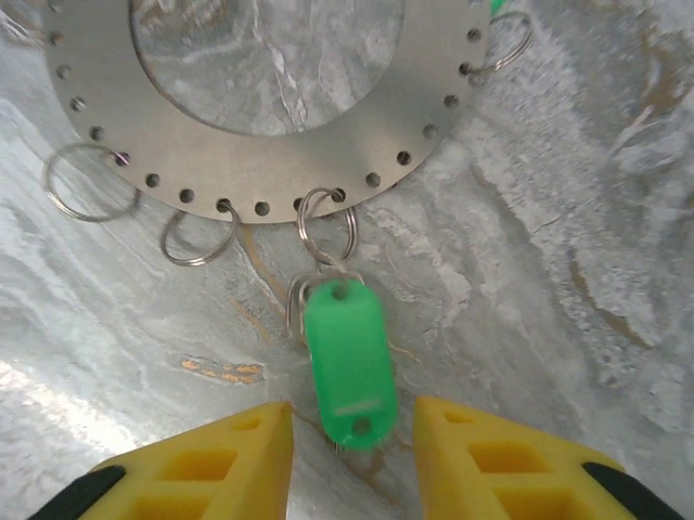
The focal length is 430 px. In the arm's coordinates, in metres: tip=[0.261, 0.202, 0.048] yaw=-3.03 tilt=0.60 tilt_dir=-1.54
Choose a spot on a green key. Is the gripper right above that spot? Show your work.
Green key: pixel (343, 313)
Spot straight below the gripper: (348, 404)
Error right in the picture ≈ -0.001 m
Error up in the picture ≈ 0.024 m
Picture right, in the arm's axes = (cos(yaw), sin(yaw)) = (cos(-3.03), sin(-3.03)) = (-0.994, -0.111)
Picture up, in the arm's axes = (-sin(yaw), cos(yaw)) = (0.111, -0.994)
Move = error right · picture right + error up · picture up = -0.001 · (-0.994, -0.111) + 0.024 · (0.111, -0.994) = (0.004, -0.024) m
Goal = tip + move = (0.261, 0.202) + (0.004, -0.024) = (0.265, 0.178) m
Length of the move = √(0.004² + (-0.024)²) = 0.024 m
Lined up (within 0.02 m)? 0.024 ≥ 0.02, so no
